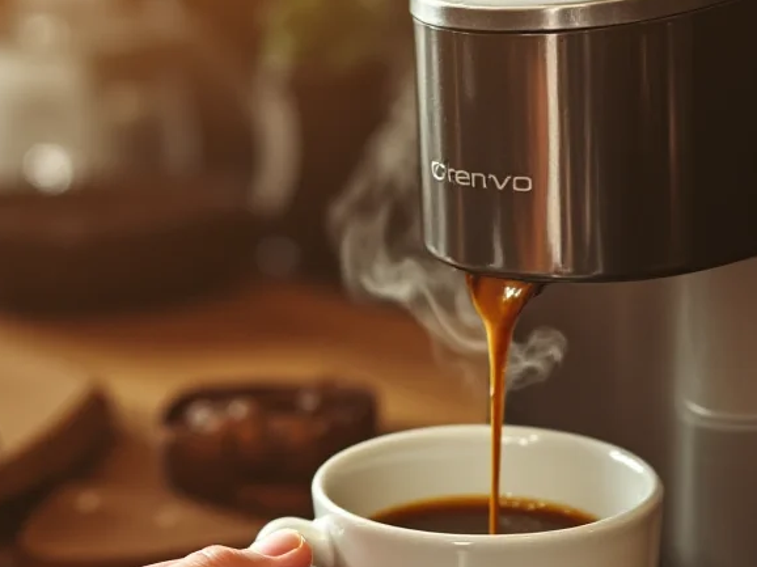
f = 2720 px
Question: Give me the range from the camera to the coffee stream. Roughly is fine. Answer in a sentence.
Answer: It's roughly 72 centimetres from the lens.

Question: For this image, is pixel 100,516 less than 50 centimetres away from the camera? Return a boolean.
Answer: False

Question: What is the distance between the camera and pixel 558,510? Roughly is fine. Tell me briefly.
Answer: 75 centimetres or so.

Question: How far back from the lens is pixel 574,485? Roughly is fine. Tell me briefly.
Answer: Estimated at 76 centimetres.

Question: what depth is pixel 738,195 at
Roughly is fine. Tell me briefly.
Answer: 67 centimetres.

